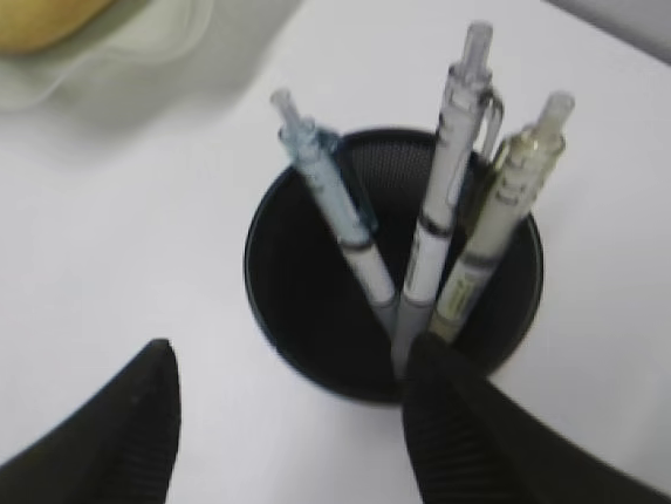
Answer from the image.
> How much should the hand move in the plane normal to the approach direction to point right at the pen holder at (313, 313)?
Move the gripper 1.0 centimeters to the right and 4.5 centimeters down.
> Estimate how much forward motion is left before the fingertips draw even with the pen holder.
Something like 10.7 centimeters.
